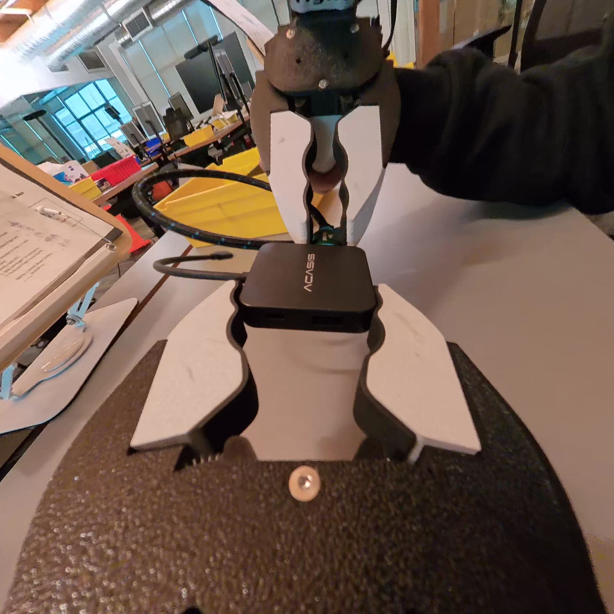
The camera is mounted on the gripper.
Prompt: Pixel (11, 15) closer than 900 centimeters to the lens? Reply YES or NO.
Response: YES

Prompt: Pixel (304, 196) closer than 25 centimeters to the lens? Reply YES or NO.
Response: YES

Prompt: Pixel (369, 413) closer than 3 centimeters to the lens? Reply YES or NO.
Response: NO

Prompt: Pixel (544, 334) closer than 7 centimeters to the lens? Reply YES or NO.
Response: NO

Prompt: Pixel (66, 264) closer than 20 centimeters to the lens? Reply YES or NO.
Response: NO

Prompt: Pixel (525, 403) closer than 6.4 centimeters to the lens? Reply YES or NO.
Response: NO

